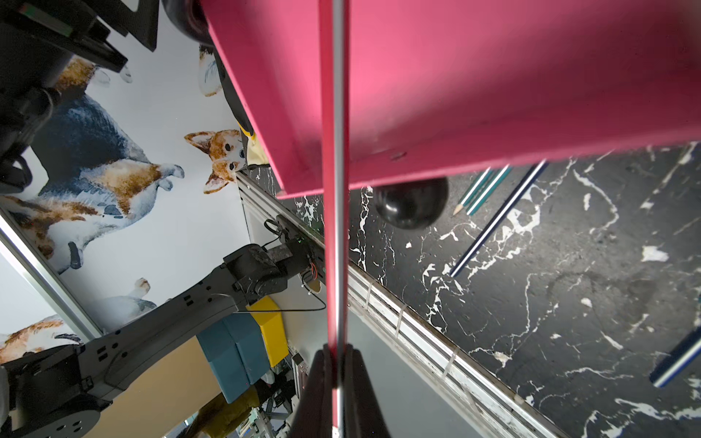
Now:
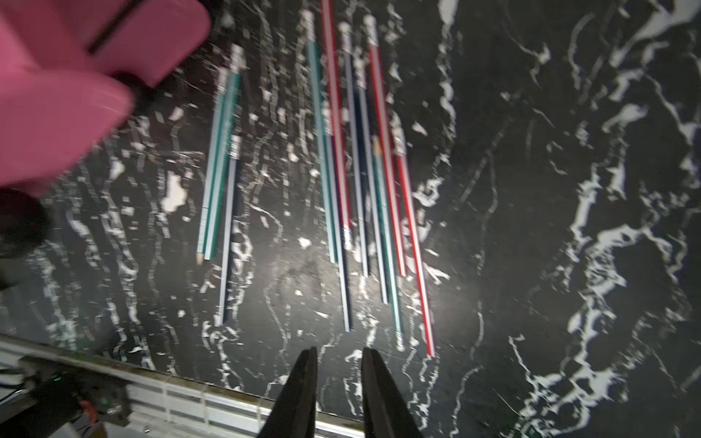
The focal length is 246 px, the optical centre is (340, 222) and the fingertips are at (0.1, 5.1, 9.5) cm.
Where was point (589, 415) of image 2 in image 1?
out of view
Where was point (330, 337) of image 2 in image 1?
[607, 367]
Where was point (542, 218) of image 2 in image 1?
out of view
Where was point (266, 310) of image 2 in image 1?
[519, 292]
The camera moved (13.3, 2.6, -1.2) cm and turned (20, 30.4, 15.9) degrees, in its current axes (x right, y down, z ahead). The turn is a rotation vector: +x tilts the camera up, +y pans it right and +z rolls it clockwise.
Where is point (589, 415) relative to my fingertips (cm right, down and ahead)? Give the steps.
Match in image 1: out of view, so can't triangulate
Estimated depth: about 20.7 cm
Right of the camera: about 21.1 cm
Down from the camera: about 15.2 cm
From the fingertips = (right, down, depth) - fingertips = (21.1, 15.2, 20.7) - (0.1, 5.1, 9.5) = (21.0, 10.1, 11.2) cm
Between the fingers? no
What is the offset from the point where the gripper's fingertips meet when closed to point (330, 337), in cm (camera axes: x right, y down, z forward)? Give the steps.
Match in image 1: (607, 367)
Lens distortion: small
With the camera's turn undone = (607, 367) rotated by (-20, -30.4, -15.9) degrees = (471, 370)
Shift in x = 471 - 330 = 141 px
Pixels from centre = 471 - 340 = 131 px
Depth = (focal length * move right - pixels from centre * move ahead) / shift = (246 * 13.3 - 131 * (-1.2)) / 141 = (3271.8 - (-157.2)) / 141 = 3429 / 141 = 24.3 cm
Right of the camera: about -1.0 cm
Down from the camera: about 10.6 cm
From the fingertips = (right, down, depth) - fingertips = (-1.0, 10.6, 24.3) - (0.1, 5.1, 9.5) = (-1.1, 5.5, 14.8) cm
Between the fingers? no
